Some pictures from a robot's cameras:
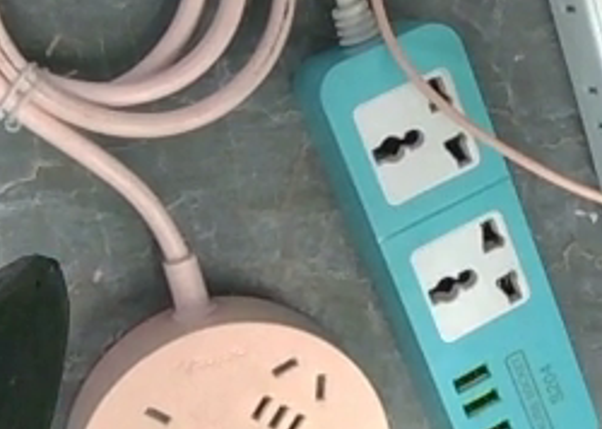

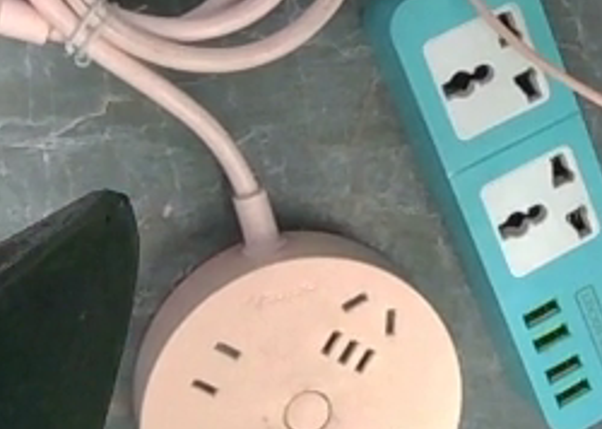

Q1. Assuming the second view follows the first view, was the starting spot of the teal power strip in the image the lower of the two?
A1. yes

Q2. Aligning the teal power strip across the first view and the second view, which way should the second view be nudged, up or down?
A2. down

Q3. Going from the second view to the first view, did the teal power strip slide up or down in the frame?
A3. down

